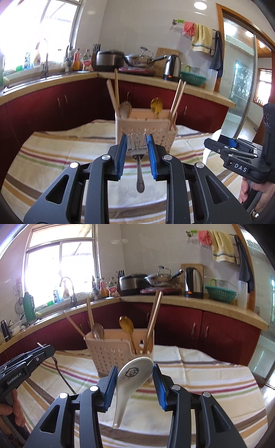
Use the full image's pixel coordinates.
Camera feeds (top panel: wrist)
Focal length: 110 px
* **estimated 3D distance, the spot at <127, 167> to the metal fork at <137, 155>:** 194 mm
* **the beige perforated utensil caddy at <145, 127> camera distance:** 254 mm
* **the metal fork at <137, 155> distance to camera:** 114 mm
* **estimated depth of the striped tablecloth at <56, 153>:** 250 mm
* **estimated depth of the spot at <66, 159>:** 245 mm
